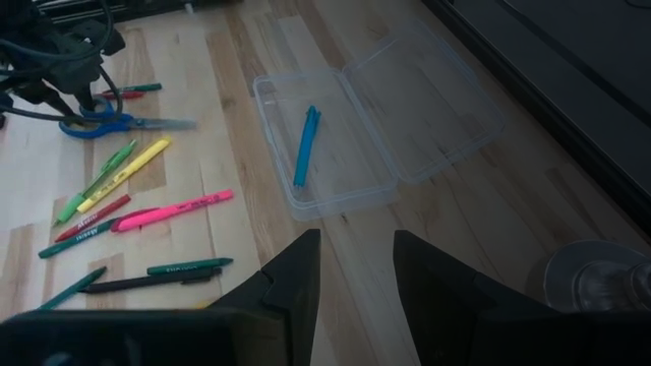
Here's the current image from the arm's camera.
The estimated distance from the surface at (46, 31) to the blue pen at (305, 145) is 12.3 inches.
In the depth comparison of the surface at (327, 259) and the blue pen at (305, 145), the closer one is the surface at (327, 259).
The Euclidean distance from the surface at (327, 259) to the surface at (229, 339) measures 12.7 inches.
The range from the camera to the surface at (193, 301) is 13.0 inches.
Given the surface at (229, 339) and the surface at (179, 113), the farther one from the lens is the surface at (179, 113).
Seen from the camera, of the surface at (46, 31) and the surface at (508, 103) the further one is the surface at (508, 103).
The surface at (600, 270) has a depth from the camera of 11.6 inches.
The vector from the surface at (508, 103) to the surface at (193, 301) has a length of 18.8 inches.
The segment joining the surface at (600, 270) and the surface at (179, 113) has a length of 20.7 inches.
